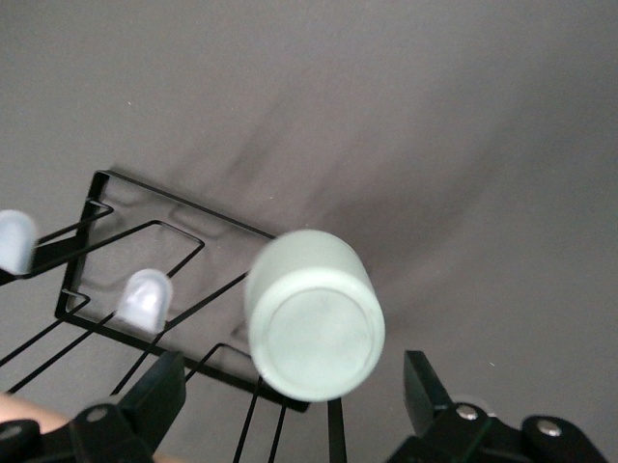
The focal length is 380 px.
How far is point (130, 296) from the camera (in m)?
0.153
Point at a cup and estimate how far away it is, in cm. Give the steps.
Location: (314, 313)
Opposite edges: (246, 323), (381, 307)
Apparent size = √((381 − 246)² + (323 − 307)²) = 136 px
Real size ≈ 5.5 cm
Distance from the camera = focal length × real size / apparent size = 380 × 5.5 / 136 = 15.4 cm
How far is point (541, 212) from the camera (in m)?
0.305
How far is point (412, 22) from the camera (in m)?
0.280
